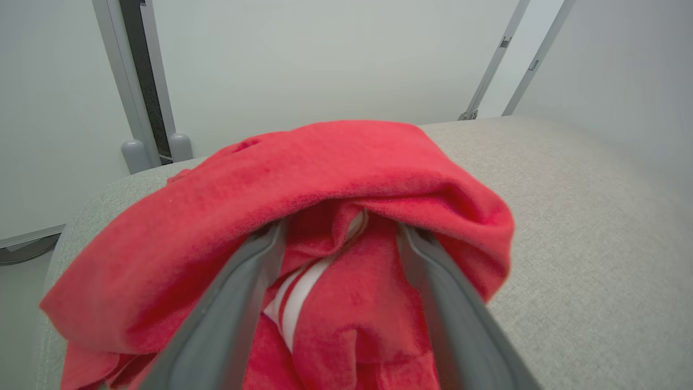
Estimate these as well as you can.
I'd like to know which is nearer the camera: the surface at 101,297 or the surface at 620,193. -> The surface at 101,297.
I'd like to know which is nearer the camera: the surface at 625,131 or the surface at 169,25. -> The surface at 169,25.
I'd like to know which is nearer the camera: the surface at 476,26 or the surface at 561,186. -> The surface at 561,186.
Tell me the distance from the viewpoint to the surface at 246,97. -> 22.7 inches.
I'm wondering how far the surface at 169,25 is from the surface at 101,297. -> 19.8 inches.
